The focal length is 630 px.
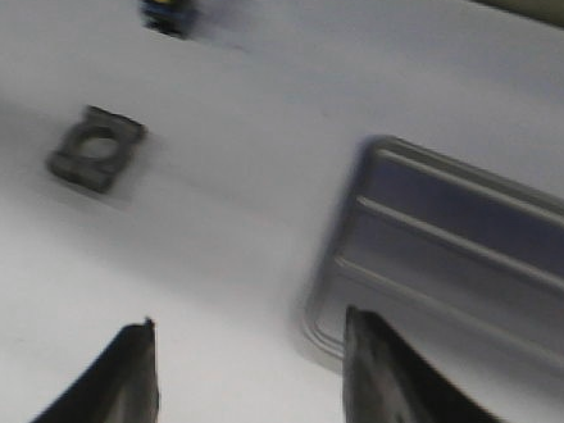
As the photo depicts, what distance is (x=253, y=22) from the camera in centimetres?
44.2

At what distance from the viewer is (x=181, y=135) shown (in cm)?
38.7

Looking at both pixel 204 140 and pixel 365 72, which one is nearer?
pixel 204 140

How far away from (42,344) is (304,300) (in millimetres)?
135

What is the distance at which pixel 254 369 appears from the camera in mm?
316

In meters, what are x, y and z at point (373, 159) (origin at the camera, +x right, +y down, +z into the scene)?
(0.056, -0.032, 0.388)

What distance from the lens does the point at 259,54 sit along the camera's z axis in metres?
0.427

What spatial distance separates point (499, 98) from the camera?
0.425m

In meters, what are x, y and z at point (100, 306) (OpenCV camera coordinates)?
(-0.095, 0.050, 0.325)

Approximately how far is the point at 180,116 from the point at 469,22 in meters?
0.223

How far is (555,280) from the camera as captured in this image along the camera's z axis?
358 mm

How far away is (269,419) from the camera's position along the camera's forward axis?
30.5cm

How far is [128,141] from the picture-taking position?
37.2cm

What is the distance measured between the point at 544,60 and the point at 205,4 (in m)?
0.240

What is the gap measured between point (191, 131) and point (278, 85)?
6.9cm

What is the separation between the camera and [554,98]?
430 mm

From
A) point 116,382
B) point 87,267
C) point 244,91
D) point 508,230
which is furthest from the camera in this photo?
point 244,91

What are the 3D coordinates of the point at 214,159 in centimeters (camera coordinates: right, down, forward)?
(-4.1, -3.2, 38.0)

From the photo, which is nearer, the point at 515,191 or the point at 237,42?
the point at 515,191

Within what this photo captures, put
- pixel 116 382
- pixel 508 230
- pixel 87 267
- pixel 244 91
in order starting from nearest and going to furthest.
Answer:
pixel 116 382 → pixel 87 267 → pixel 508 230 → pixel 244 91

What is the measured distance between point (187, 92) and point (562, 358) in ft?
0.868

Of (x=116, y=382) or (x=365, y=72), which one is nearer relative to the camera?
(x=116, y=382)

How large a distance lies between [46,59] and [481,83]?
29.2 centimetres
